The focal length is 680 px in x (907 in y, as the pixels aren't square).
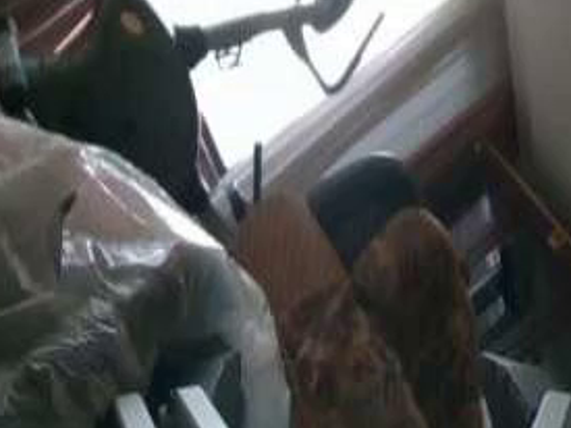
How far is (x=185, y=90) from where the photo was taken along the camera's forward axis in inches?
95.40

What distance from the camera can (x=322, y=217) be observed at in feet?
5.574

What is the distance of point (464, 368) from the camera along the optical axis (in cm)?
180.7

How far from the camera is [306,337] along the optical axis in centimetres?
141.1

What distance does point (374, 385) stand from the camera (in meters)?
1.335

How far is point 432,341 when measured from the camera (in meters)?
1.667

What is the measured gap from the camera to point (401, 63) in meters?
3.863

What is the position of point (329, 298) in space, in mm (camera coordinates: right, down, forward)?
(94, 134, 1467)

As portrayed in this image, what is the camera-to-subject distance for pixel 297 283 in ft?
4.950

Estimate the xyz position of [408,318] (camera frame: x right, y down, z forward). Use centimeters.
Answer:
(28.9, 18.4, 159.5)

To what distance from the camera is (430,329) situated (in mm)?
1649
